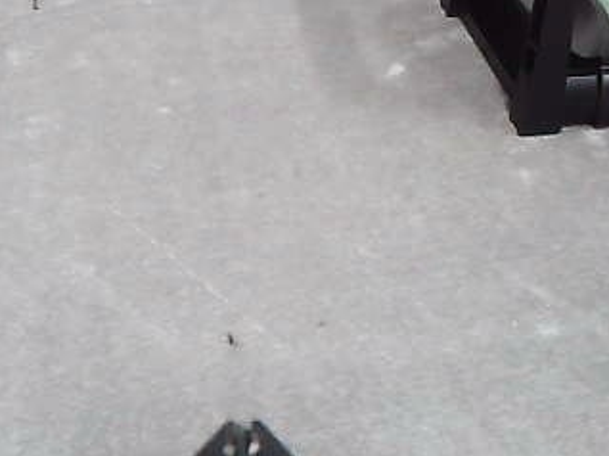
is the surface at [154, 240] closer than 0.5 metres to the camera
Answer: Yes.
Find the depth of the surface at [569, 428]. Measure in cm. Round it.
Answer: It's 23 centimetres away.
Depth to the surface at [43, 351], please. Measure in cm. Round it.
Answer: Roughly 25 centimetres.
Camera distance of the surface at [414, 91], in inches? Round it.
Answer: The depth is 14 inches.
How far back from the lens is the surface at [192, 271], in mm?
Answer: 278 millimetres or so.
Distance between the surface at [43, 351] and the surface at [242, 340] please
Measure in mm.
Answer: My estimate is 59 millimetres.
